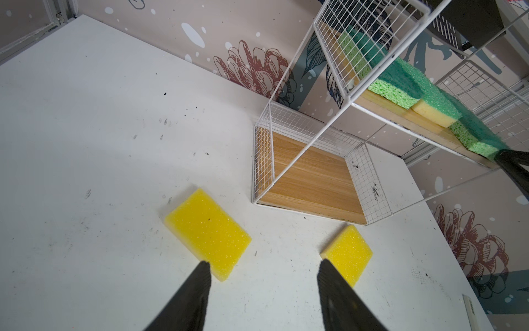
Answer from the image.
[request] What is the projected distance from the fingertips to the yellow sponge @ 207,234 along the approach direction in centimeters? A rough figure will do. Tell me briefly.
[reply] Looks like 14 cm.
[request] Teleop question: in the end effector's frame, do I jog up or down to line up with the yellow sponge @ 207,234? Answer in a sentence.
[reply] It's down in the gripper's frame.
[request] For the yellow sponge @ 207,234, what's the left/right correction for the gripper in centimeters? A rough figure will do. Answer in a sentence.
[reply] I'd say 8 cm to the left.
